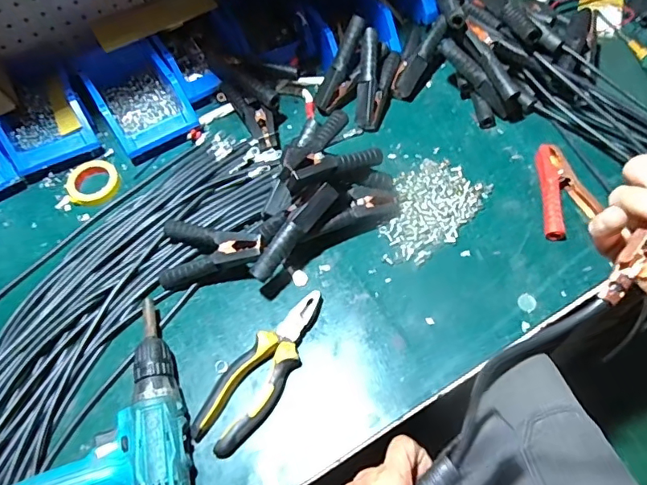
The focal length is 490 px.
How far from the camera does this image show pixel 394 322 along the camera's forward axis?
1.866 feet

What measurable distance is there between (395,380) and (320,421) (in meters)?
0.092

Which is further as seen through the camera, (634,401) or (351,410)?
(634,401)

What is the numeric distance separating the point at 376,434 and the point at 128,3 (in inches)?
28.83

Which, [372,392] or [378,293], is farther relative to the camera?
[378,293]

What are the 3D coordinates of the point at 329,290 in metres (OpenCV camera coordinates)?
(0.007, 0.059, 0.597)

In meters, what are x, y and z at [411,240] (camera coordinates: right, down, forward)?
(0.111, -0.002, 0.616)

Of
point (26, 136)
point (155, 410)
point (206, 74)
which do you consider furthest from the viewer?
point (206, 74)

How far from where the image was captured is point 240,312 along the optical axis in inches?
23.55

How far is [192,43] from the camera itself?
0.805m

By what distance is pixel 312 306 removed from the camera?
57.3cm

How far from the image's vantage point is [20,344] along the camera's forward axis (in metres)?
0.579

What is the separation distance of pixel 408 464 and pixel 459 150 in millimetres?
442

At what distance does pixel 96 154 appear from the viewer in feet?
2.408

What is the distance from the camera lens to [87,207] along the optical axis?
2.241 feet

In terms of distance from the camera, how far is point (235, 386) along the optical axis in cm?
53.3

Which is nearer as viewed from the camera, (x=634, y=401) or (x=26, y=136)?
(x=26, y=136)

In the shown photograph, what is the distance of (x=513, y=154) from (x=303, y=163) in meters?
0.326

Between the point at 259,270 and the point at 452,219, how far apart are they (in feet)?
0.839

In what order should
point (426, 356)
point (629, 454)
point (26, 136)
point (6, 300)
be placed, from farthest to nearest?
1. point (629, 454)
2. point (26, 136)
3. point (6, 300)
4. point (426, 356)

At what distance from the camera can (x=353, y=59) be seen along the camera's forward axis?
71.5 centimetres

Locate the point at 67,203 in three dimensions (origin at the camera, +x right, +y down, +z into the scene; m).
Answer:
(-0.357, -0.055, 0.690)

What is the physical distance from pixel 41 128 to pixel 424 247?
58.2 cm
